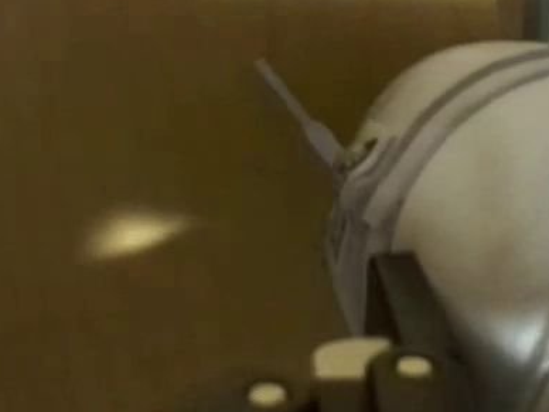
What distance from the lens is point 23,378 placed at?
248 mm

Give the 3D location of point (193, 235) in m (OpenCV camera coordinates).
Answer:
(-0.020, 0.007, 0.253)

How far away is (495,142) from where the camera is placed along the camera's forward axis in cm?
16.9

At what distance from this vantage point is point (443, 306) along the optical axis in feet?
0.515

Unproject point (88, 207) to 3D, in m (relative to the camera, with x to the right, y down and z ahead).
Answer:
(-0.044, 0.000, 0.242)

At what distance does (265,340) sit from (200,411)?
0.495 feet

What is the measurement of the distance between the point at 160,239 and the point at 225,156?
1.01 inches

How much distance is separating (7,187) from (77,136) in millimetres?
19

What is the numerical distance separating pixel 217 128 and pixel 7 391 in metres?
0.081

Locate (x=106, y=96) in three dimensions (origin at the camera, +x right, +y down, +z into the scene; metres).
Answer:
(-0.038, -0.025, 0.236)

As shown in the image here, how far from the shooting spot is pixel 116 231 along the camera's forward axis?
24.6 centimetres

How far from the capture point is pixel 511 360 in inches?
5.37

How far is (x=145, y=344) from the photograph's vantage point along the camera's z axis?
0.840 feet

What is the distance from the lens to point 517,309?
141mm

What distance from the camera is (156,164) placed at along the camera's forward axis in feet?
0.803

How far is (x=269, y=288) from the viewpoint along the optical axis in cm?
26.4
